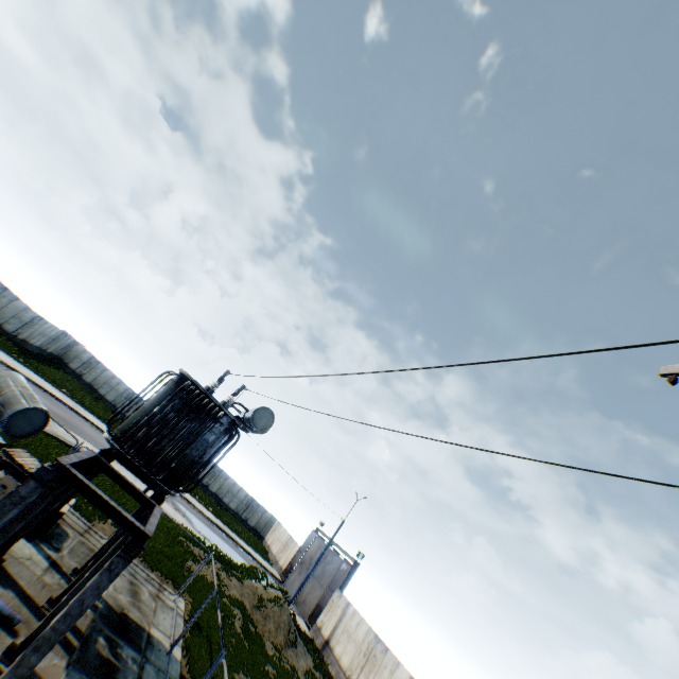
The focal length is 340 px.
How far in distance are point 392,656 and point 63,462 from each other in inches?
909

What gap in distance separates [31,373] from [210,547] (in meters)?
21.6

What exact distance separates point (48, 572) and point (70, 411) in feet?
77.6

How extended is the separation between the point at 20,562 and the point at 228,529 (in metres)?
30.6

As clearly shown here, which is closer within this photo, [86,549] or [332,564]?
[86,549]

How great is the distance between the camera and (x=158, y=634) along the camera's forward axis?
11.7m

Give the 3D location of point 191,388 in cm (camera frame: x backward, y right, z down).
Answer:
(-1055, -460, 153)

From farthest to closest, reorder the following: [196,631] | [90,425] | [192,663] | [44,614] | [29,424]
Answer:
[90,425], [196,631], [192,663], [44,614], [29,424]

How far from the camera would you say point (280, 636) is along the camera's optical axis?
65.7 ft

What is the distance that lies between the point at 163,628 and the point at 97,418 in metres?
27.6

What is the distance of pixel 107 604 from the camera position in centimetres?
1102

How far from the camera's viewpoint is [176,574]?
16.5m

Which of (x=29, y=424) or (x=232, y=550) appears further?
(x=232, y=550)

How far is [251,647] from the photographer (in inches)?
633

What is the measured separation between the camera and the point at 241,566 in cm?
2241

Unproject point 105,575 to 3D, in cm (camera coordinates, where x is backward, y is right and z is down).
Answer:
(-635, -438, 442)

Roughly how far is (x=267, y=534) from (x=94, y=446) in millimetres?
30271

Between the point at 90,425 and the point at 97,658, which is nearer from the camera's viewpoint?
the point at 97,658

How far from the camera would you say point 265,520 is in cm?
4856

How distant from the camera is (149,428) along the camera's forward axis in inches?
388

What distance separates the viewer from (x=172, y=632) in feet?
39.5

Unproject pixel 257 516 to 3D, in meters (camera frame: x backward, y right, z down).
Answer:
(-48.25, -11.69, 25.11)

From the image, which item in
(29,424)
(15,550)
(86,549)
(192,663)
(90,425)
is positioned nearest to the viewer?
(29,424)
